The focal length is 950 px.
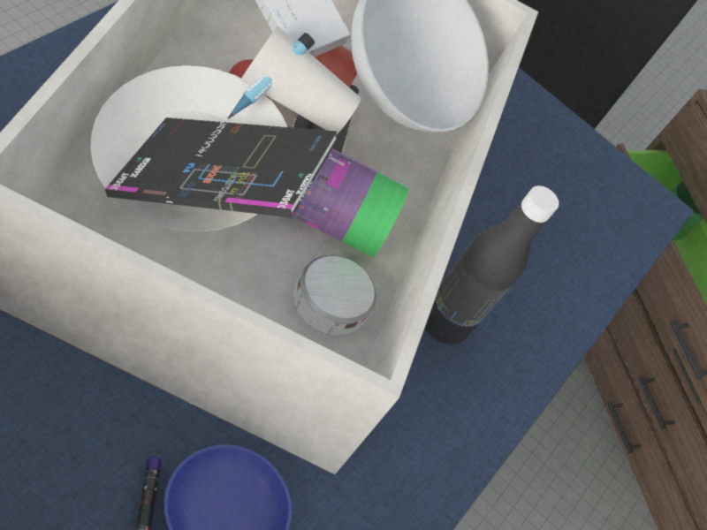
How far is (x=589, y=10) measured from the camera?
2003 millimetres

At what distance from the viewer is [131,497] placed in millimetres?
843

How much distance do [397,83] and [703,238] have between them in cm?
106.4

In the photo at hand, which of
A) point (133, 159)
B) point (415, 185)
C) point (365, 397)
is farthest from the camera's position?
point (415, 185)

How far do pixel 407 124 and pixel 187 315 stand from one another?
37.6cm

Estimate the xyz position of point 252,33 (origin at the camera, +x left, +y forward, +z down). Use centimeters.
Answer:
(13.1, 122.6, -30.0)

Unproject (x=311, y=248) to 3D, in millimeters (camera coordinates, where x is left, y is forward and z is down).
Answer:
(47, 1063, -18)

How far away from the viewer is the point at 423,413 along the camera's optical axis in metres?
0.995

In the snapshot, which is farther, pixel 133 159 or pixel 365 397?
pixel 133 159

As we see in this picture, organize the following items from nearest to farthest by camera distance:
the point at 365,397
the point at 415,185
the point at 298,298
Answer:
the point at 365,397 → the point at 298,298 → the point at 415,185

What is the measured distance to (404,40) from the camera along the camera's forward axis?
44.51 inches

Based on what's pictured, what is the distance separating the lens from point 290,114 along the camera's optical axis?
1.168 metres

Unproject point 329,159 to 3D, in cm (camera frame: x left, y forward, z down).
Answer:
(2.6, 102.5, -11.4)

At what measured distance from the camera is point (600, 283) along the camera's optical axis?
1190mm

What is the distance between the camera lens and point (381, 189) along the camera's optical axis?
1.027 metres

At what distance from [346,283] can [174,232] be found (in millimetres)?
192

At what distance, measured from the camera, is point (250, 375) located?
0.842m

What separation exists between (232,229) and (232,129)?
0.134 m

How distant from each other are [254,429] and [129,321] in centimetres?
16.5

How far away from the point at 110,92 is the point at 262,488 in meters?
0.456

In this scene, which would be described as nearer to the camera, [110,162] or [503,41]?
[110,162]

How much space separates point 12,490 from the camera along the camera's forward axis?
812mm
